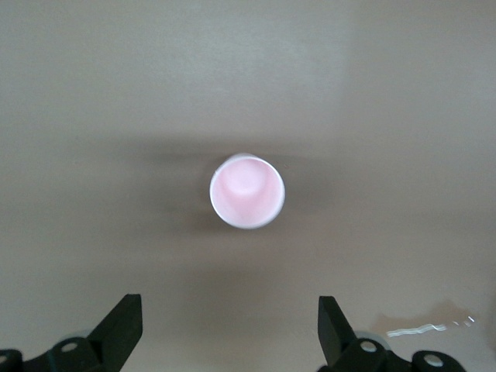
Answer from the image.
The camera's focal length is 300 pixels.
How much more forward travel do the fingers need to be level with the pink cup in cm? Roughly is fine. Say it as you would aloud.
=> twenty-two centimetres
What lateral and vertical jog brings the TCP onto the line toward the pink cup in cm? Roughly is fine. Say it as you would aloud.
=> right by one centimetre / up by five centimetres
